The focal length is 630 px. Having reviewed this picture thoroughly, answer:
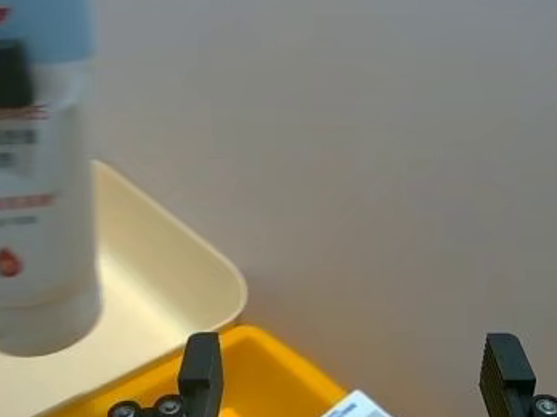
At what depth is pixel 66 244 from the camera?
0.22m

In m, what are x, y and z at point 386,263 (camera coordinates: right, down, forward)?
(0.064, 0.033, 0.371)

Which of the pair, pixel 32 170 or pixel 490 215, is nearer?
pixel 32 170

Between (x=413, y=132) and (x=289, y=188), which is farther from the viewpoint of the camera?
(x=289, y=188)

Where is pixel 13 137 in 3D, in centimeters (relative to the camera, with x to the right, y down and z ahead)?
(-7.8, -2.1, 19.0)

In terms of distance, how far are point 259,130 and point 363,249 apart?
10.7 cm

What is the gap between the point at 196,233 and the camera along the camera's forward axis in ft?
1.59

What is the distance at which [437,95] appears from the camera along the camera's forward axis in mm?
325

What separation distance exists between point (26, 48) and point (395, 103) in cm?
21.6

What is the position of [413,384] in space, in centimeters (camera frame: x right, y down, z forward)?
(8.2, 10.7, 37.5)

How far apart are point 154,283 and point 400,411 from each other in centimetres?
22.6

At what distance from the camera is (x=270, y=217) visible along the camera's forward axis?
0.43 m

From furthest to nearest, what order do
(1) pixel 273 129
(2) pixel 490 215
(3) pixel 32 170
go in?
1. (1) pixel 273 129
2. (2) pixel 490 215
3. (3) pixel 32 170

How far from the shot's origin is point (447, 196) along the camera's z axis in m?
0.33

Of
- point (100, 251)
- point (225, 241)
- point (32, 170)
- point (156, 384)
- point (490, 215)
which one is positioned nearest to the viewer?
point (32, 170)

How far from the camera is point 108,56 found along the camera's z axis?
1.702 feet

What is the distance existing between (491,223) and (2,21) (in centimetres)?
24.3

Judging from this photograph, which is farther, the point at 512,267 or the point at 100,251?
the point at 100,251

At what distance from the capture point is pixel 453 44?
1.030 feet

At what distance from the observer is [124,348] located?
471 millimetres

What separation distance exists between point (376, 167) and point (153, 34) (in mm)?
214

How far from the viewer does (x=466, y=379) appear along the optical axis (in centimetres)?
35.0

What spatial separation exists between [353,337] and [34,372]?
218 mm
